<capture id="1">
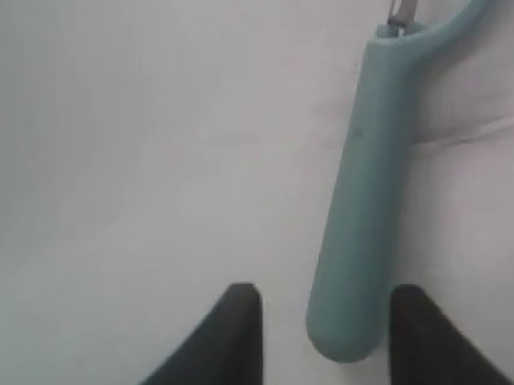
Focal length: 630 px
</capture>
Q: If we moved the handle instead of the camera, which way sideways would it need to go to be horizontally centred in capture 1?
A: Left
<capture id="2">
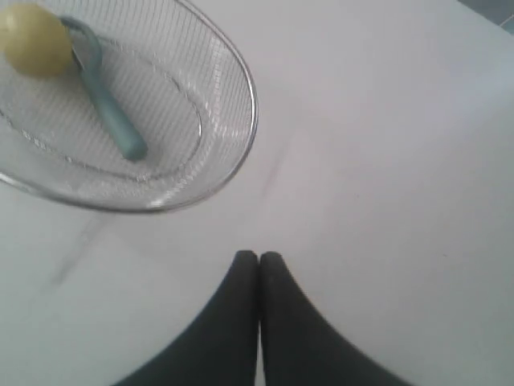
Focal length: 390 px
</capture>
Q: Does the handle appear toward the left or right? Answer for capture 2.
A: Left
